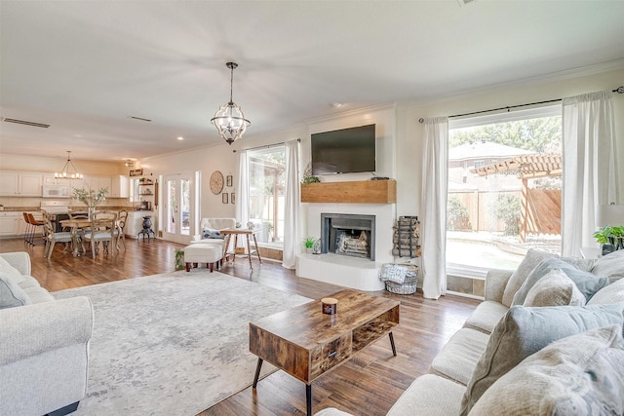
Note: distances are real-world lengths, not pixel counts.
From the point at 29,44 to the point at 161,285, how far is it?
3183mm

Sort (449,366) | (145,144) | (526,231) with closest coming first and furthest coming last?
(449,366) < (526,231) < (145,144)

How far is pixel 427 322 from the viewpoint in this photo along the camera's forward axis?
328 cm

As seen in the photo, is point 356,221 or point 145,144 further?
point 145,144

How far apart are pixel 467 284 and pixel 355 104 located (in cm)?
300

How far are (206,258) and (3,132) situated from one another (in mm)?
5376

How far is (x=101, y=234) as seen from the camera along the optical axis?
6.95 meters

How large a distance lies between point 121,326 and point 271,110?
11.6 ft

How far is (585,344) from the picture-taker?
75 centimetres

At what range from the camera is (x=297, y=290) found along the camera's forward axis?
14.4ft

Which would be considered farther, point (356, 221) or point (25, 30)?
point (356, 221)

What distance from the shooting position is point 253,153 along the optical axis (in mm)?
6969

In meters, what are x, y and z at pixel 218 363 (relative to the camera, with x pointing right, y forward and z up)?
(-0.74, 2.44, -1.23)

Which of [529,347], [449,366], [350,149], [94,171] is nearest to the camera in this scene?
[529,347]

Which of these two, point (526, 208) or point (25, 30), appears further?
point (526, 208)

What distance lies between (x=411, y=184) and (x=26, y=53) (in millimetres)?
4673

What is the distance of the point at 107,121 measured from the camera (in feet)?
18.5

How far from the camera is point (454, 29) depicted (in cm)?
259

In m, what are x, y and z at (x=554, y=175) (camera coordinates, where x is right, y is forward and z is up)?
(2.89, 3.69, 0.38)

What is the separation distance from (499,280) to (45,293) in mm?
3852

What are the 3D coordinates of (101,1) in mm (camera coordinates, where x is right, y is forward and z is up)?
(-1524, 2238, 1499)

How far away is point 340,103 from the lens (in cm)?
457

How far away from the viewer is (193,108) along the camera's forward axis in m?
4.83
